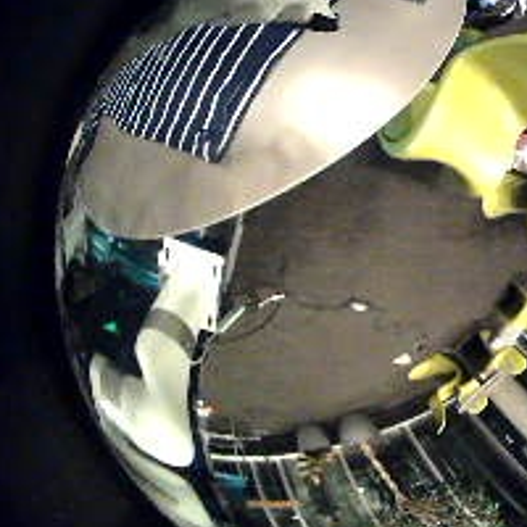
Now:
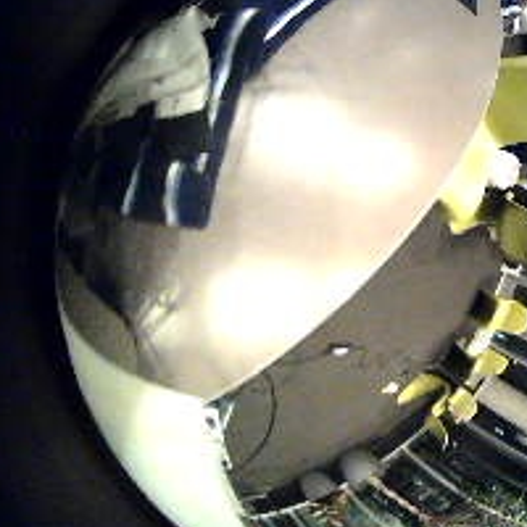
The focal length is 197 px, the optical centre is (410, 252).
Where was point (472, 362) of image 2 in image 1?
[492, 356]
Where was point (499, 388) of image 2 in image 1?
[512, 389]
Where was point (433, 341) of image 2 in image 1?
[454, 323]
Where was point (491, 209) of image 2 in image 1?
out of view
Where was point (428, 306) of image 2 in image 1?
[452, 286]
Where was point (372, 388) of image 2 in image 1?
[385, 355]
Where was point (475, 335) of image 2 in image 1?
[500, 331]
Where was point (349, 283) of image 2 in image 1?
[310, 168]
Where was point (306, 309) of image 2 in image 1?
[284, 177]
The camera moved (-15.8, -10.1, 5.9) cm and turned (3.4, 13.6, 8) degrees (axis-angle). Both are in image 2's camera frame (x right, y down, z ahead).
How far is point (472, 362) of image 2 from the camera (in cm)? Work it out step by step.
In image 1: (492, 356)
Lens distortion: too large to triangulate
Depth by eye ≈ 260.4 cm
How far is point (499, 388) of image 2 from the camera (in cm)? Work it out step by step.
In image 1: (512, 389)
Lens distortion: too large to triangulate
Depth by eye ≈ 284.8 cm
